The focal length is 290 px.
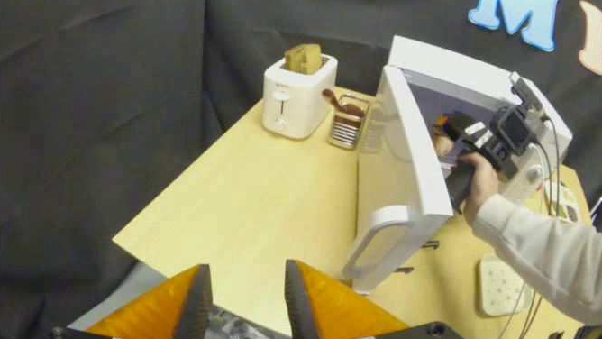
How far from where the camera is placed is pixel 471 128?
14.81 inches

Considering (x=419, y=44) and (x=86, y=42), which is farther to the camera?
(x=419, y=44)

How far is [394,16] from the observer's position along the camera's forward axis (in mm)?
791

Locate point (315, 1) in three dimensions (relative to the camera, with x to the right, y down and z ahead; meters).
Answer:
(0.075, -0.613, 0.792)

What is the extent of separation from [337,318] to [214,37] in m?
1.090

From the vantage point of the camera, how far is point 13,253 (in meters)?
0.444

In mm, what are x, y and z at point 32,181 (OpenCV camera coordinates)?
(-656, 53, 485)

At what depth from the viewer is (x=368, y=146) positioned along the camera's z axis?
0.590m

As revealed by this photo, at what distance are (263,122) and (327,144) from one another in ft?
0.582

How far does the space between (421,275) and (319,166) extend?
352 millimetres

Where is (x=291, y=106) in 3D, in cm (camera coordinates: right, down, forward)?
(-2.0, -16.5, 65.8)

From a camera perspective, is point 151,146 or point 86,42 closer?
point 86,42

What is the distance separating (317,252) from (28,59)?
760 mm

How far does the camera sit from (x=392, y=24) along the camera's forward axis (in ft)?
2.666

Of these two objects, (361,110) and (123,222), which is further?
(123,222)

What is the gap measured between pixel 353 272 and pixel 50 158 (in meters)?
0.740

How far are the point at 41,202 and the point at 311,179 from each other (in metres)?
0.707

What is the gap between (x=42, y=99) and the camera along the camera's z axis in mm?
447

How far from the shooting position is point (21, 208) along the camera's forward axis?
462 mm

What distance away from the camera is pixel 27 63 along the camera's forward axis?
1.207 ft

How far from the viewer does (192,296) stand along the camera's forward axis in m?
0.106

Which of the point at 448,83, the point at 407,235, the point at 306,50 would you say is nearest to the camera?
the point at 407,235

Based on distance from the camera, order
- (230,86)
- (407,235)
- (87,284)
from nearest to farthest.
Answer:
(407,235)
(87,284)
(230,86)
